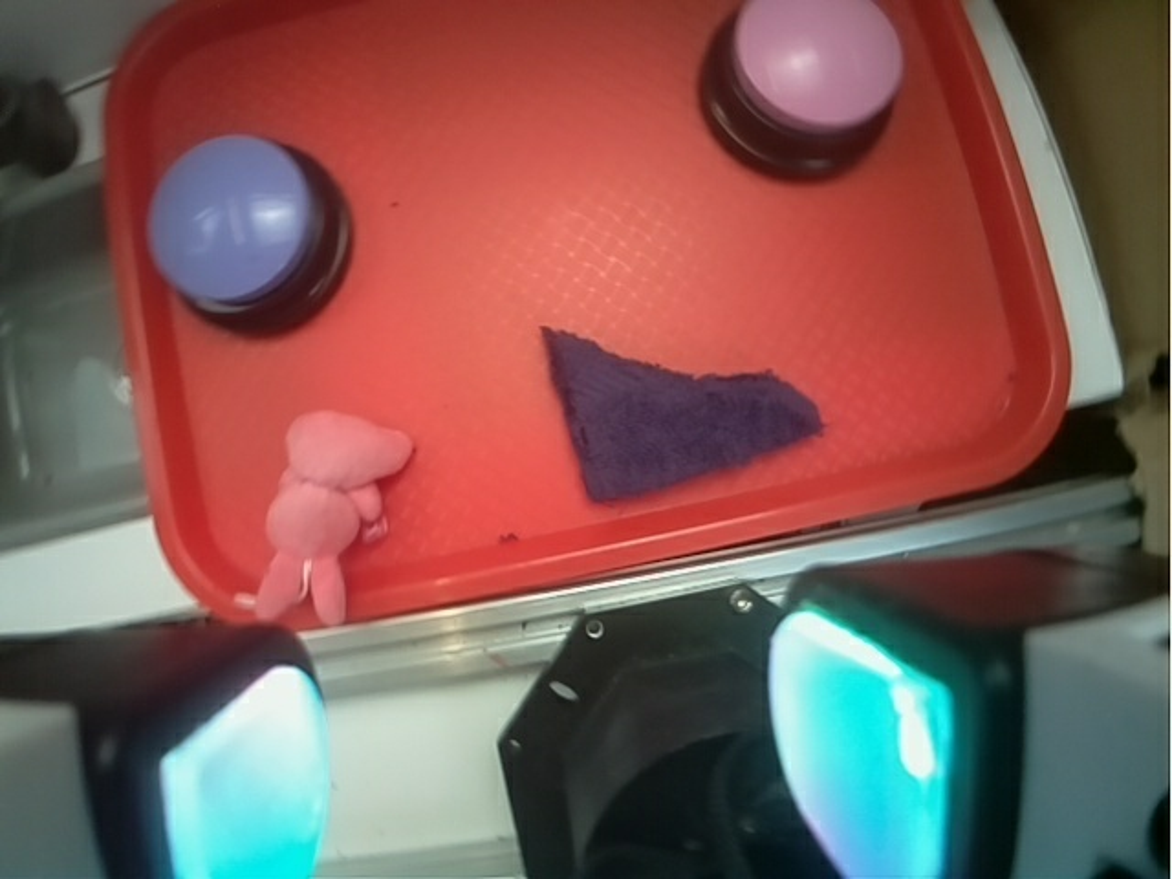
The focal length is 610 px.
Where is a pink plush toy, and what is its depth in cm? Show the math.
Position in the image: (321, 508)
Edge pixels: (311, 600), (355, 416)
Size in pixels = sqrt((355 - 311)^2 + (600 - 416)^2) = 189 px
Physical size: about 7.7 cm
Distance from the camera = focal length * physical size / size in pixels = 610 * 7.7 / 189 = 24.9 cm
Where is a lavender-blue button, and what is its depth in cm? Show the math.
Position in the image: (238, 220)
Edge pixels: (153, 200), (344, 264)
Size in pixels = sqrt((344 - 153)^2 + (264 - 200)^2) = 201 px
Physical size: about 8.3 cm
Distance from the camera = focal length * physical size / size in pixels = 610 * 8.3 / 201 = 25.2 cm
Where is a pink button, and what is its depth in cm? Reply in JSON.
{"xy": [817, 54], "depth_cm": 22.8}
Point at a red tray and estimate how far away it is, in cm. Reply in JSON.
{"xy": [989, 275], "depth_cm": 26.2}
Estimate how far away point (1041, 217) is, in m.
0.26
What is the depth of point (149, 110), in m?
0.27
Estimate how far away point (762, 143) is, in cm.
25.1
